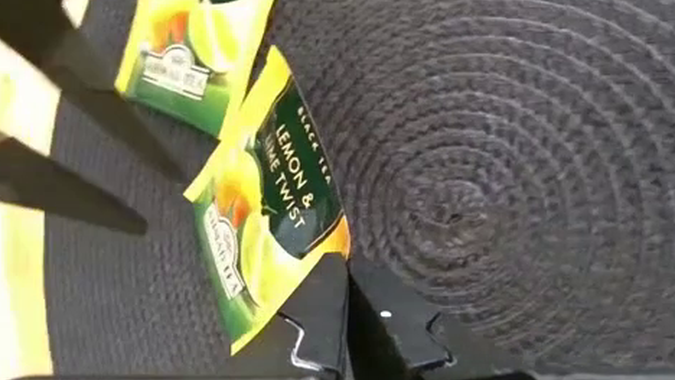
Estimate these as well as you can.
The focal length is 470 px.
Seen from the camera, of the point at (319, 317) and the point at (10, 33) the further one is the point at (10, 33).
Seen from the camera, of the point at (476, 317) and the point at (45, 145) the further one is the point at (45, 145).
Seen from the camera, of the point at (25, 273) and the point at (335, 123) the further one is the point at (25, 273).
